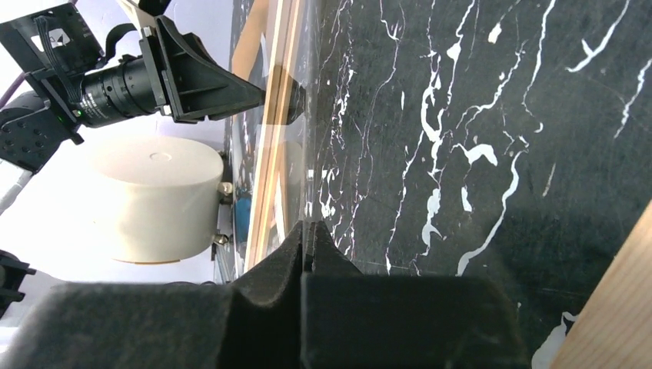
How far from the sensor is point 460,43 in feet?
0.484

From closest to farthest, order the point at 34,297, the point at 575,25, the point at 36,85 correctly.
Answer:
1. the point at 575,25
2. the point at 36,85
3. the point at 34,297

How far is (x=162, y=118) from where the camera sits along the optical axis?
74.4 cm

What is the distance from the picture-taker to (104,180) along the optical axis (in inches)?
21.61

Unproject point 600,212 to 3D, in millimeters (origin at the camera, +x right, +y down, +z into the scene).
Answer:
(82, 7, 99)

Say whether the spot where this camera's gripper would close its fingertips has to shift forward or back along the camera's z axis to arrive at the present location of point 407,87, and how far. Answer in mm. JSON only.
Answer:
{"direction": "forward", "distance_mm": 31}

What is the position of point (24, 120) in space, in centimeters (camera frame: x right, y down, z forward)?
(-30.3, -6.8, 33.1)

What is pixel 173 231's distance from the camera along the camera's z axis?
622 mm

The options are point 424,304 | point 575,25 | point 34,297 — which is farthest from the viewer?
point 34,297

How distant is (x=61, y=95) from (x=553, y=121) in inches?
16.98

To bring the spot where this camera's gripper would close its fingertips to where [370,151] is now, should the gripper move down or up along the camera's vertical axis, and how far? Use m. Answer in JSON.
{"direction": "up", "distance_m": 0.041}

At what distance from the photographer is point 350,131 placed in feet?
0.778

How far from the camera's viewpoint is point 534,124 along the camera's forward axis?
0.117 metres

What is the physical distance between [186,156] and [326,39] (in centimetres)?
49.6

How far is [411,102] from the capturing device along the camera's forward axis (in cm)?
17.8

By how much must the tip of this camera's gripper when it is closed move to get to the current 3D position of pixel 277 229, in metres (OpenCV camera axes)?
(-0.046, 0.028, 0.221)

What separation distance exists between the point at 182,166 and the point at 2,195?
302 mm

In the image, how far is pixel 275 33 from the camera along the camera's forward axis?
1.081 ft

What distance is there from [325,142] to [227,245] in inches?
20.80

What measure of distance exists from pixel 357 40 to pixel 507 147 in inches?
5.62

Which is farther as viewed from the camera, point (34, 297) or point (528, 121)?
point (34, 297)

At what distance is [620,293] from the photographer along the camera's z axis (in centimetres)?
7.8

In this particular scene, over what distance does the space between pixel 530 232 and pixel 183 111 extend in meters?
0.319

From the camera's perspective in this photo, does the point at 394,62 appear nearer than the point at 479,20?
No

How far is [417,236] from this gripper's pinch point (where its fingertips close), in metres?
0.060

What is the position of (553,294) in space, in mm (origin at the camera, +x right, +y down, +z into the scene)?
(76, 36, 111)

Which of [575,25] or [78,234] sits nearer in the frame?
[575,25]
